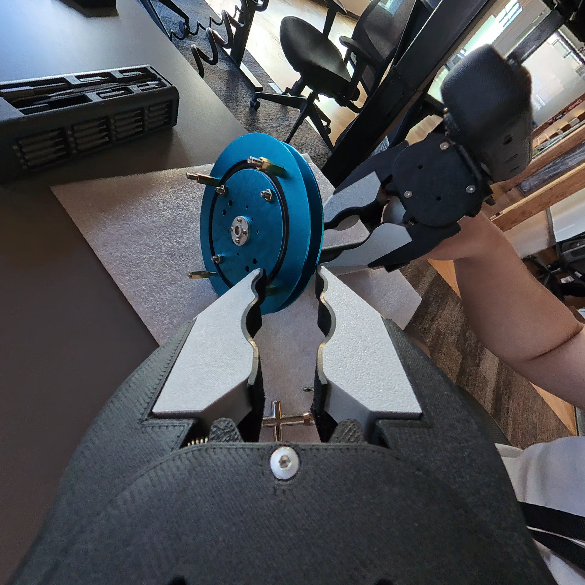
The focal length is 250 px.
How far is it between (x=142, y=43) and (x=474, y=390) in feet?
6.470

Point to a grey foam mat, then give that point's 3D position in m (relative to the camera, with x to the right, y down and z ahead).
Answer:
(136, 221), at (-0.129, -0.058, 0.202)

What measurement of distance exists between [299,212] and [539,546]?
1.035ft

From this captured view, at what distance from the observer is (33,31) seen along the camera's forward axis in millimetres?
238

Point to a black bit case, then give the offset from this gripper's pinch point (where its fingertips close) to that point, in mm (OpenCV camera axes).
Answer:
(79, 117), offset (-158, -116, 29)

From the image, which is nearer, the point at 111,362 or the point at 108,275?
the point at 111,362

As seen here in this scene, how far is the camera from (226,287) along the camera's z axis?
19.3 cm

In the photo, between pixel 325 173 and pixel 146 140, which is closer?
pixel 146 140

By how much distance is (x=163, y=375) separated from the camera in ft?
0.240

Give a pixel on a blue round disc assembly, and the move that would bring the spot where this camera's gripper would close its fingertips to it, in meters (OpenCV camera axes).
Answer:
(253, 228), offset (-0.025, -0.028, 0.008)

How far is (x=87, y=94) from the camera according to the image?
7.43 inches

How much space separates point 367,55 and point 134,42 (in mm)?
1379

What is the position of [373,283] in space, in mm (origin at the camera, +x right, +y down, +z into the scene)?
(103, -12, 313)

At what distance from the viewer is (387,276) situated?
0.335m

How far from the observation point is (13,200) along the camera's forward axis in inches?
6.65

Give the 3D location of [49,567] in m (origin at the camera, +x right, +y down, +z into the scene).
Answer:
(-0.041, 0.046, 0.041)

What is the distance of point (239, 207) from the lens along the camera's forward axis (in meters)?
0.167

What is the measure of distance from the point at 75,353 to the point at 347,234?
296 mm

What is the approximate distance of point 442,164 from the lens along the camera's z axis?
192 millimetres

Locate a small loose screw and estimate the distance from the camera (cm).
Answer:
(306, 389), 20.4 cm

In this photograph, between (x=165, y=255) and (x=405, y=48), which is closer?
(x=165, y=255)
